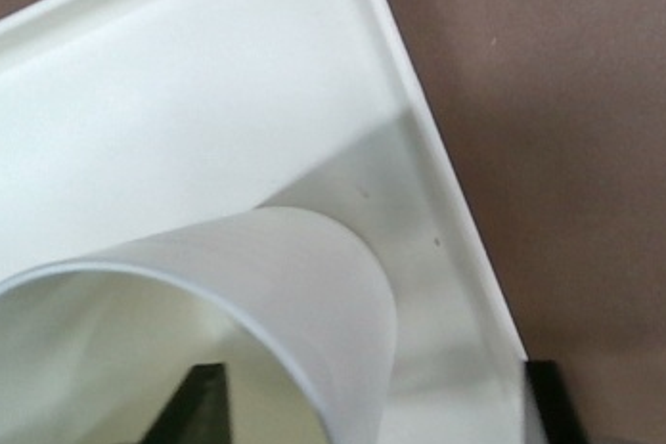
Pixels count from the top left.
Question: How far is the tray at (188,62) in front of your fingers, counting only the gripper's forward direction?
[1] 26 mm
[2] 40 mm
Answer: 2

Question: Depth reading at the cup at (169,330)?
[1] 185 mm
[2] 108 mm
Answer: 1

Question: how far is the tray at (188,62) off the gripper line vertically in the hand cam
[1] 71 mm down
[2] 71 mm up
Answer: 2

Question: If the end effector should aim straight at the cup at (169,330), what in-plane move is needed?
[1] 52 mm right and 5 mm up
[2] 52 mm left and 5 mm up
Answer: 2

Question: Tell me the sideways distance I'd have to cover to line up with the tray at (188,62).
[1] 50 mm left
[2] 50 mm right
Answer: 1

